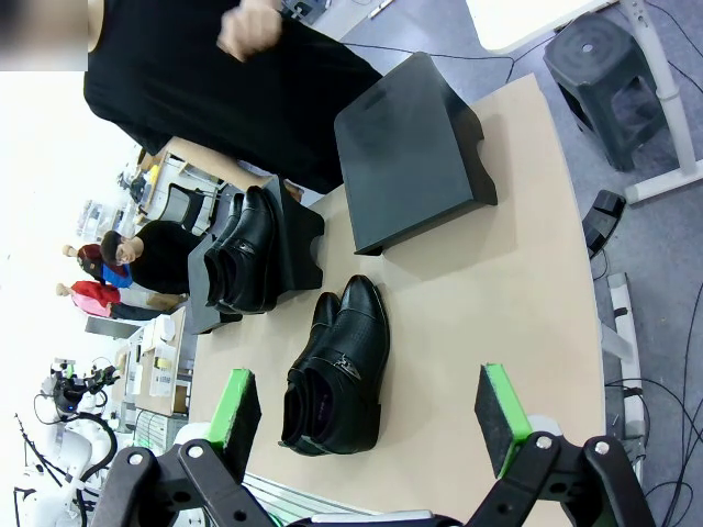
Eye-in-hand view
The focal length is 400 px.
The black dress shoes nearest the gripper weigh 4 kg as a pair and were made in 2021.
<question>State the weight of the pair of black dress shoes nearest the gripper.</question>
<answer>The pair of shoes weighs 4 kg.</answer>
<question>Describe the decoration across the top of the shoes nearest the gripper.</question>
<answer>They have a textured band with a shiny metal ornament across the top.</answer>
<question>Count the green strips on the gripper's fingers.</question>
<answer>Two green strips.</answer>
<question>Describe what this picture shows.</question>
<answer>A two-fingered gripper faces a beige table with black dress shoes and dark stands on it, while a person in black stands beside the table and other people and equipment are in the background.</answer>
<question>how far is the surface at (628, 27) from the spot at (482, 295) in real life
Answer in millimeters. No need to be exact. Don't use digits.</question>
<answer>one thousand five hundred thirteen millimetres</answer>
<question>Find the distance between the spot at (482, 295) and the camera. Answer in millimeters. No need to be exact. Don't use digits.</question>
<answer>four hundred eighty millimetres</answer>
